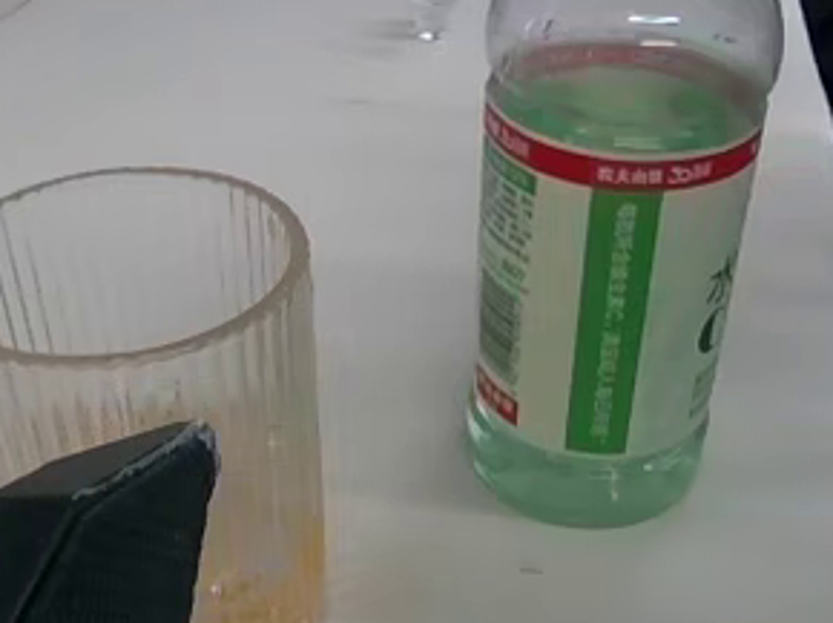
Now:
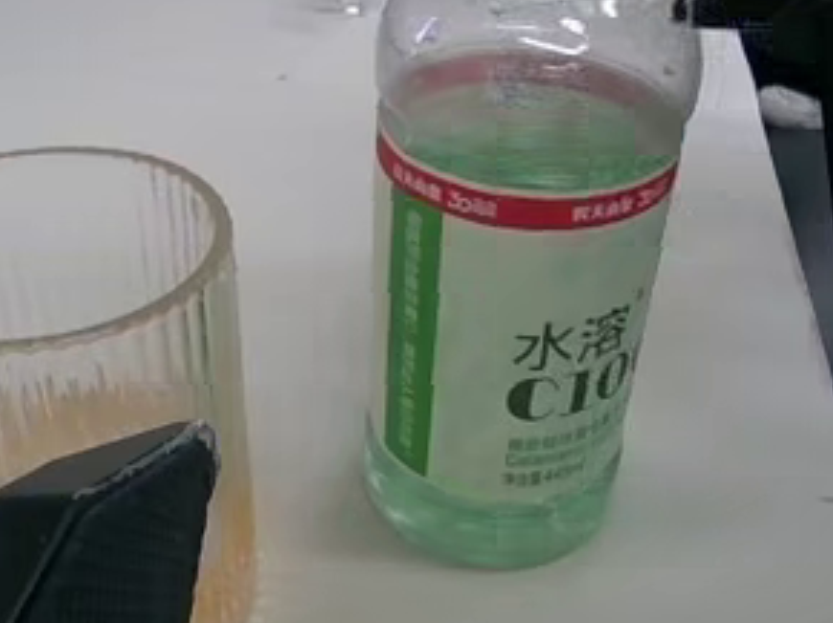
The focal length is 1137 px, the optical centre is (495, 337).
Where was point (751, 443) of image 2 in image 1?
[827, 471]
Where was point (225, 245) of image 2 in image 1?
[302, 265]
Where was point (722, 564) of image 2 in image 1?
[798, 593]
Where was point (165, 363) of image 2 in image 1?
[241, 380]
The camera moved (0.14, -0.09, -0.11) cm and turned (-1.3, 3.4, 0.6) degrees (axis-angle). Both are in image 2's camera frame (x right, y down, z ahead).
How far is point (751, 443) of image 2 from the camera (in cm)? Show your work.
Match in image 1: (827, 471)
Lens distortion: small
With the camera's turn undone = (827, 471) rotated by (1.3, -3.4, -0.6) degrees = (755, 440)
Disparity in x = 755 - 751 = 4 px, too small to triangulate
Depth: about 31.2 cm
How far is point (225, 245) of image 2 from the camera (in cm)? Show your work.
Match in image 1: (302, 265)
Lens distortion: small
With the camera's turn undone = (302, 265) rotated by (1.3, -3.4, -0.6) degrees = (231, 240)
Disparity in x = 231 - 225 = 6 px, too small to triangulate
Depth: about 20.5 cm
